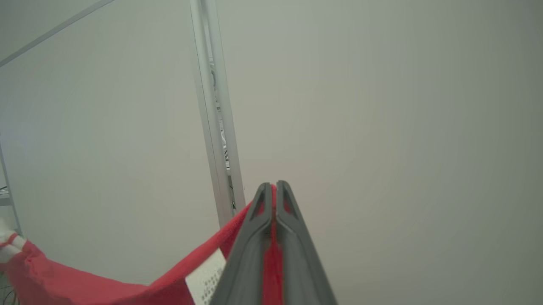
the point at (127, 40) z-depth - 48 cm
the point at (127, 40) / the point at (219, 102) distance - 28 cm
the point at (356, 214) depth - 43 cm
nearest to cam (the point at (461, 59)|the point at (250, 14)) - The point at (461, 59)
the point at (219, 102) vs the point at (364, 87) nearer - The point at (364, 87)
